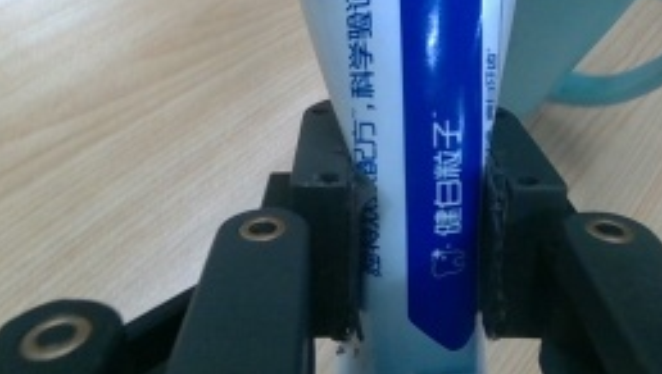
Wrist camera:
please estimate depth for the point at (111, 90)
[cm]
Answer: 24.4
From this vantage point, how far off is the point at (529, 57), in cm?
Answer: 18.8
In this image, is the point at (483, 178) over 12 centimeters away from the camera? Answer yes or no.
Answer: No.
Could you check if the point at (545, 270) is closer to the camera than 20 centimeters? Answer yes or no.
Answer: Yes.
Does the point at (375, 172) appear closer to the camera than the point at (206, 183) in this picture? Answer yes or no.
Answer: Yes.
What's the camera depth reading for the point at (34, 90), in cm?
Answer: 24.2
